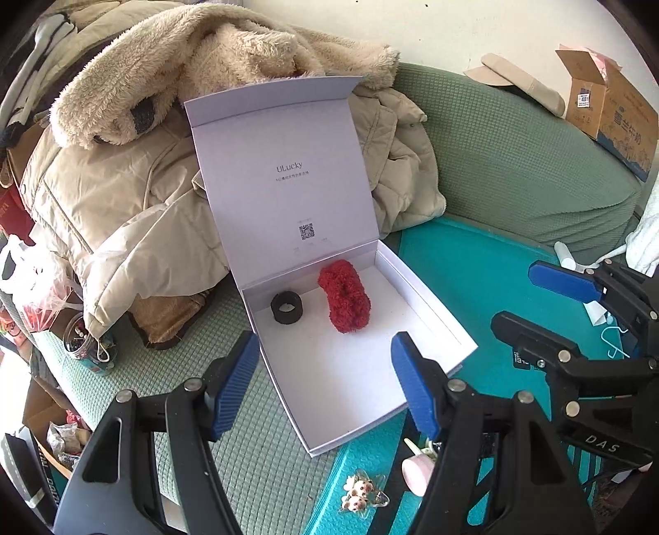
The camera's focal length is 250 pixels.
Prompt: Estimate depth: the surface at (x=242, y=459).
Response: 0.22m

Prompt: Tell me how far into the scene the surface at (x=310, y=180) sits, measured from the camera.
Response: 0.33m

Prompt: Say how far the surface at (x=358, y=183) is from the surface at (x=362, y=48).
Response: 0.30m

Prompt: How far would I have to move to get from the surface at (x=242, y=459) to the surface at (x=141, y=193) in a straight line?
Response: 0.35m

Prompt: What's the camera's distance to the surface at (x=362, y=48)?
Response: 0.36m

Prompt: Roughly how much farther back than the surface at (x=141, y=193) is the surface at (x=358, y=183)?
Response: 0.10m

